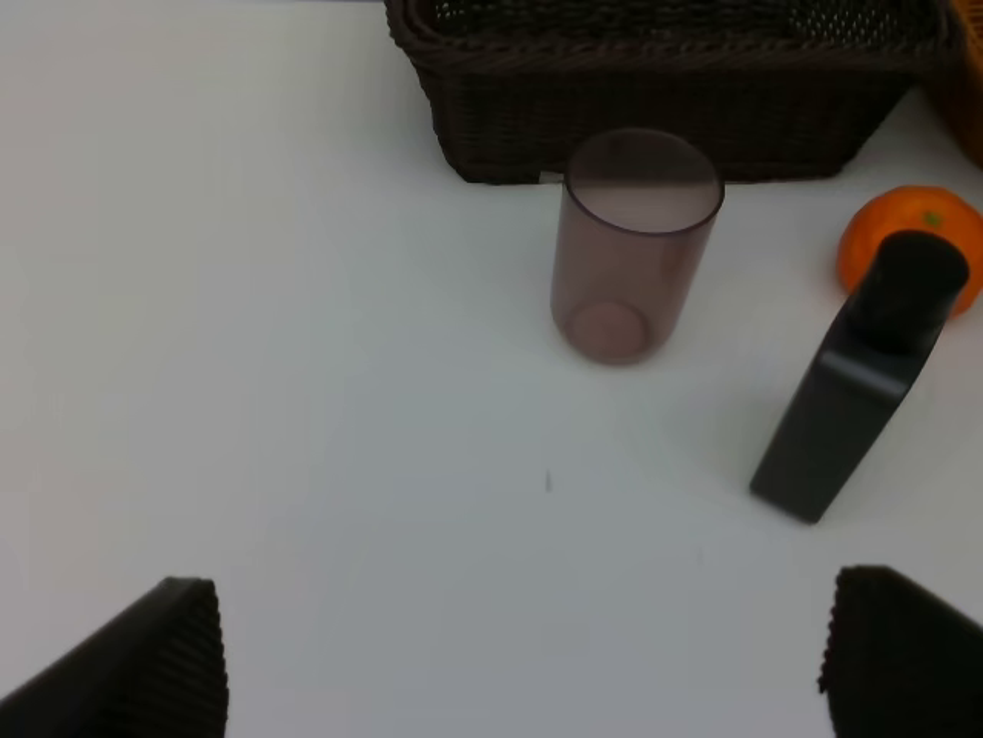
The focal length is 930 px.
> Sweeping across the picture rightward, which of the cup seen at <642, 196> or the bottle seen at <879, 345> gets touched first?
the cup
> In an unaltered print of this photo, which half, left or right, should you tell a friend to check for the cup seen at <642, 196>?
right
